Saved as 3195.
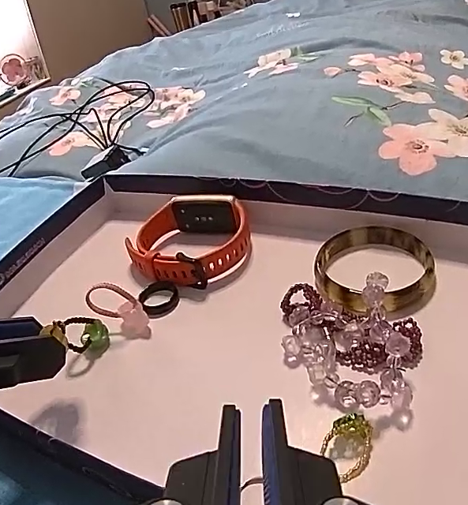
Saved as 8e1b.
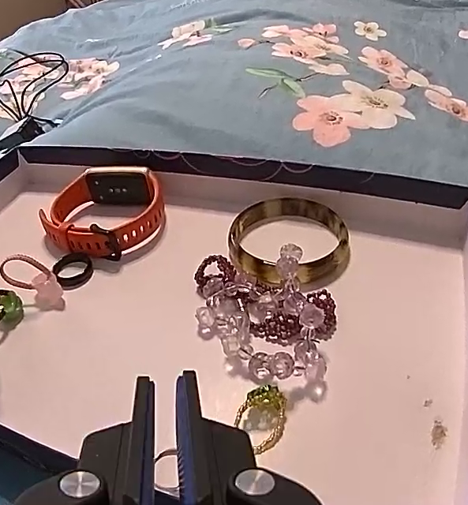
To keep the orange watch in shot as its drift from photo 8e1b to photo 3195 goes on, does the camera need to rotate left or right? right
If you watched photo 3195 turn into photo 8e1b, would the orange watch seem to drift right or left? left
